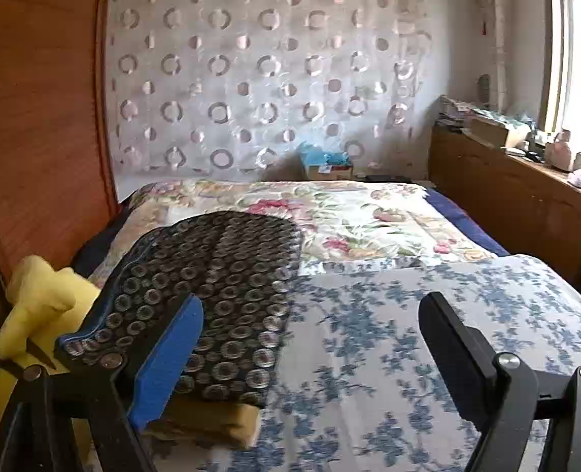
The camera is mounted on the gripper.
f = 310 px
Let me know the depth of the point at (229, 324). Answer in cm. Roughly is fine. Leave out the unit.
24
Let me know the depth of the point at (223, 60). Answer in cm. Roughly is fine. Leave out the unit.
166
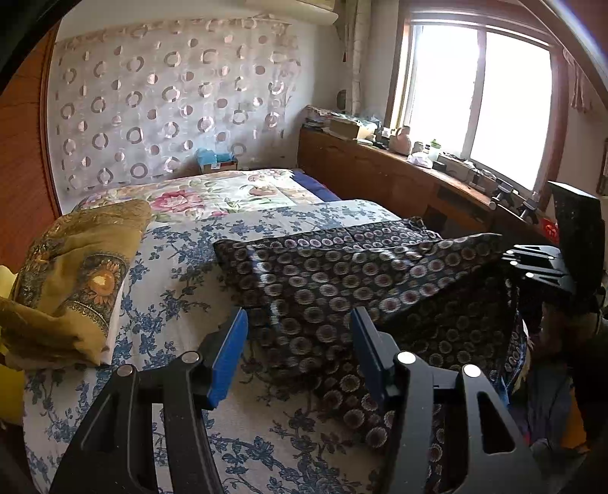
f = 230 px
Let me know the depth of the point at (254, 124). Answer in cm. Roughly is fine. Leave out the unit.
180
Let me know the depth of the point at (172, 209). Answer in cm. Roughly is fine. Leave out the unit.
89
